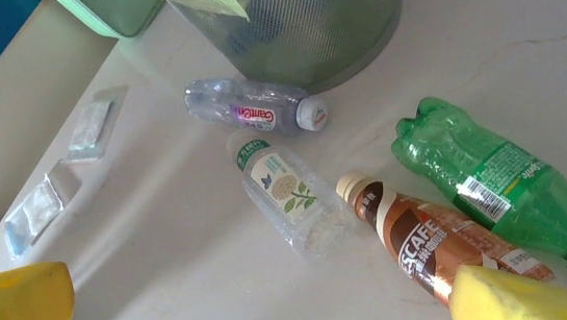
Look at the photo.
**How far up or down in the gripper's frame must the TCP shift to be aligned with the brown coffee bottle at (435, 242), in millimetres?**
111 mm down.

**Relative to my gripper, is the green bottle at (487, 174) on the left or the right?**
Right.

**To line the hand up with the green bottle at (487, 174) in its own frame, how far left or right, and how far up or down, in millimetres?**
153 mm right; 73 mm down.

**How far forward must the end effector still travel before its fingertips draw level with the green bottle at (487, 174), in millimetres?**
166 mm.

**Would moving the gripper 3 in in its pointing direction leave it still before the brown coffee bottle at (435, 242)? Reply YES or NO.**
YES.

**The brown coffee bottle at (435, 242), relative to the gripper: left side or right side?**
Right.

